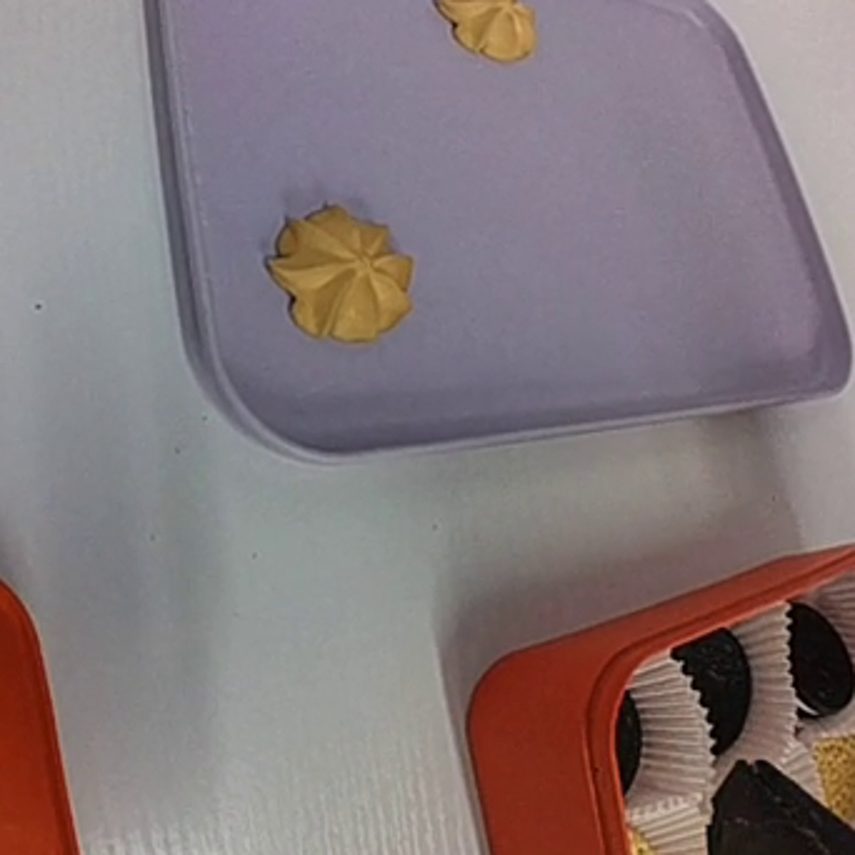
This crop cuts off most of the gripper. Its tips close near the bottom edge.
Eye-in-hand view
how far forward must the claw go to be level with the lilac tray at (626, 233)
9.9 in from the fingertips.

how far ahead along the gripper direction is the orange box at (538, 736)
3.3 in ahead.

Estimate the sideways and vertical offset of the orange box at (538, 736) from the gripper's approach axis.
Move 1.9 in right and 3.1 in down.

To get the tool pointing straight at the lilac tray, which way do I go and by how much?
Move 4.2 in right and 0.3 in up.

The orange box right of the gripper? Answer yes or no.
Yes

